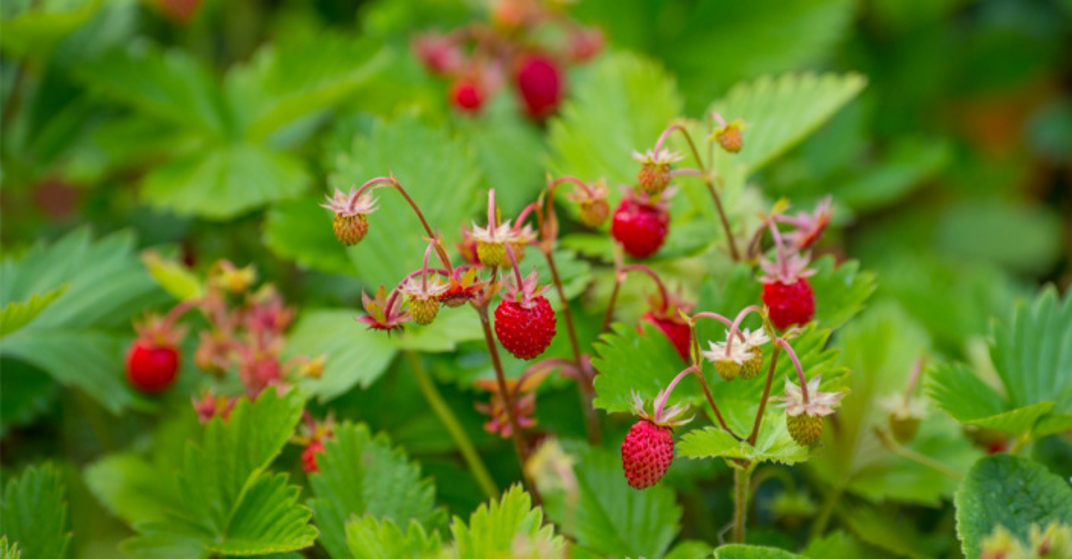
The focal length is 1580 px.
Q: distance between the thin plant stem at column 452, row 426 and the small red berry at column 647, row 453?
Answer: My estimate is 7.5 centimeters.
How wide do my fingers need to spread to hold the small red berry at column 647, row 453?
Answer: Somewhere near 1.0 centimeters.
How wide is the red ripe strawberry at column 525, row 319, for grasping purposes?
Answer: Best guess: 1.1 centimeters.
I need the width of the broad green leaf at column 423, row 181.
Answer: About 3.6 centimeters.
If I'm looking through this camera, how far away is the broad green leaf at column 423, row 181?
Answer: Depth: 37.9 centimeters.
